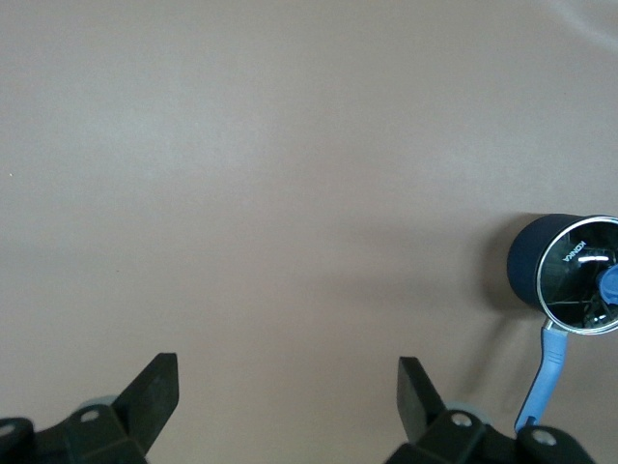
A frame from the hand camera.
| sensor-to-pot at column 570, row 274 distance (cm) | 53.8 |
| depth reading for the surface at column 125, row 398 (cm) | 11.6 |
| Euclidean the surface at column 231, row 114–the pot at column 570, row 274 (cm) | 54.8 |
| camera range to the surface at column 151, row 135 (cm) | 55.4 |
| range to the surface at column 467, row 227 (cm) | 59.5 |
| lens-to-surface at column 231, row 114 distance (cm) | 55.5 |
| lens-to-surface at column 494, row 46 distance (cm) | 55.6 |
